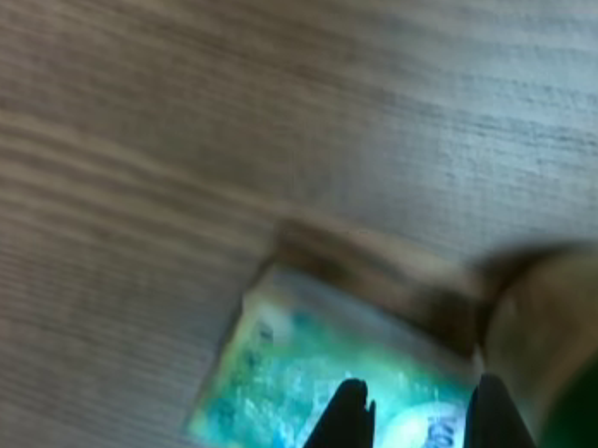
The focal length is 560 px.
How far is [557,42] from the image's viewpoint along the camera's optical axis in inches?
6.02

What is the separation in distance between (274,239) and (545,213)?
0.084 metres

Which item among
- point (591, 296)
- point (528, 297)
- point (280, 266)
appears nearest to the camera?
point (591, 296)

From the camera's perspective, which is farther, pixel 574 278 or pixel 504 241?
pixel 504 241

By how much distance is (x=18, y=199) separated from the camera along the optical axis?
0.184 metres

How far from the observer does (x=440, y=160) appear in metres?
0.164

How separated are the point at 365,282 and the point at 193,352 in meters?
0.060

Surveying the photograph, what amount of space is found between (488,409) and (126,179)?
13.6 centimetres

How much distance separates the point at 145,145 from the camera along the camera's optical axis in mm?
176

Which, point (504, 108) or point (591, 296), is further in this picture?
point (504, 108)

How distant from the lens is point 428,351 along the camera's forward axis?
0.167 metres

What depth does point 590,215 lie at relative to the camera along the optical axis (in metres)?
0.161

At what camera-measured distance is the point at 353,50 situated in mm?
162

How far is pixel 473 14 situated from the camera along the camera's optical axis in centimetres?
15.5

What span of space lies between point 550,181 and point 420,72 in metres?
0.051

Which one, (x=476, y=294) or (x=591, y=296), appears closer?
(x=591, y=296)

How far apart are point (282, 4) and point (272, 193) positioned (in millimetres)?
55

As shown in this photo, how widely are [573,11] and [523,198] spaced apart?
57 millimetres

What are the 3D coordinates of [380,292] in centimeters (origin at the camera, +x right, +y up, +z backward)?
(2.6, -2.2, -17.4)

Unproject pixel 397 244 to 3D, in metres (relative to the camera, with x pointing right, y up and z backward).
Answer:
(0.031, -0.006, -0.171)

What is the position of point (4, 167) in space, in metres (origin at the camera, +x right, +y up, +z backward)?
(-0.088, 0.017, -0.183)

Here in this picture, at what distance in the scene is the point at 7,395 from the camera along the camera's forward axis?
0.198 meters

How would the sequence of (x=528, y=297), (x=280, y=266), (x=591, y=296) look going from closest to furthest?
1. (x=591, y=296)
2. (x=528, y=297)
3. (x=280, y=266)
